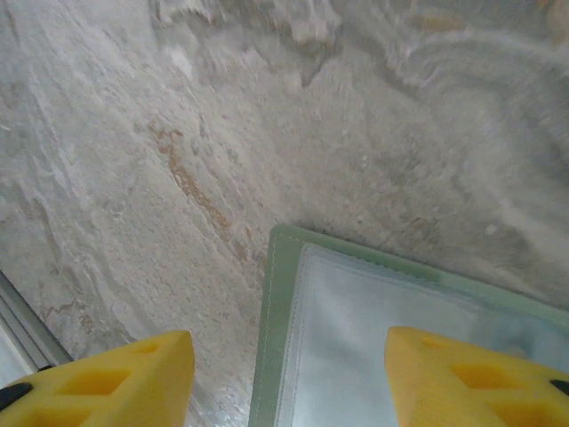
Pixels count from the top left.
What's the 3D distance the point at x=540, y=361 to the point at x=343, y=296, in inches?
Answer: 2.2 inches.
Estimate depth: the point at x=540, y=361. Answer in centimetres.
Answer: 8.8 centimetres.
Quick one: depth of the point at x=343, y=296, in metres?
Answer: 0.118 metres.
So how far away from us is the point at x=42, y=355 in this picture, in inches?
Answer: 13.8 inches.
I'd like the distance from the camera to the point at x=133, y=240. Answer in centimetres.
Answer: 20.4 centimetres.
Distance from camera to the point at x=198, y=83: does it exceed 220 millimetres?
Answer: No.
